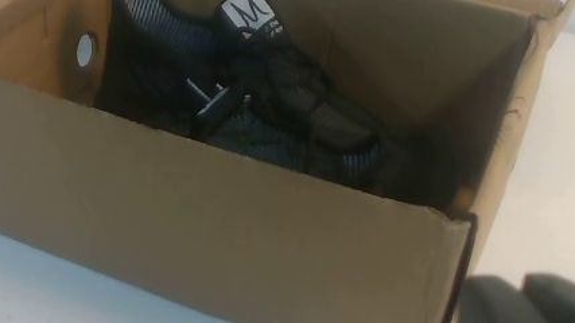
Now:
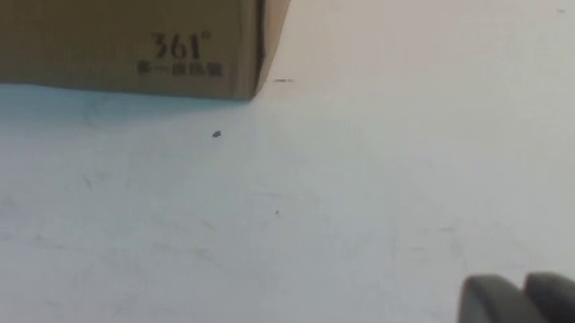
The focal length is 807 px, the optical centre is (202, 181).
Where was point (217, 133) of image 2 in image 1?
out of view
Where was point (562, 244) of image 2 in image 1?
out of view
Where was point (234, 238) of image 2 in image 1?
out of view
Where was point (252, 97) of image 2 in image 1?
out of view
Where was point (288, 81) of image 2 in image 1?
out of view
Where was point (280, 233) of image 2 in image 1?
out of view
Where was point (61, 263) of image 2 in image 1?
out of view
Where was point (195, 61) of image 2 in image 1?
out of view
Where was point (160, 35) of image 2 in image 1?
out of view
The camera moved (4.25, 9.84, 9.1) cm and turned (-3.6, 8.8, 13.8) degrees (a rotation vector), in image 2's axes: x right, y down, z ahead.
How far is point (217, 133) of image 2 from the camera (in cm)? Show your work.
In image 1: out of view, so can't triangulate
Estimated depth ≈ 33.8 cm
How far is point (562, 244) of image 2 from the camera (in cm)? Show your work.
In image 1: out of view, so can't triangulate
Estimated depth ≈ 28.1 cm
